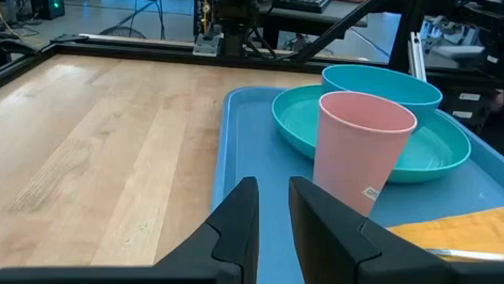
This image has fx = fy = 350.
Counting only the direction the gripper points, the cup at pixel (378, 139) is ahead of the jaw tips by 15.5cm.
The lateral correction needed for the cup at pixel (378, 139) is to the right.
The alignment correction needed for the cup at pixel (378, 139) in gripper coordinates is 10.0cm to the right and 4.6cm down.
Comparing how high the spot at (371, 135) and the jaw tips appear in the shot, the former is higher.
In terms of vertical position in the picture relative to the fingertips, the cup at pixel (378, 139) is further up.
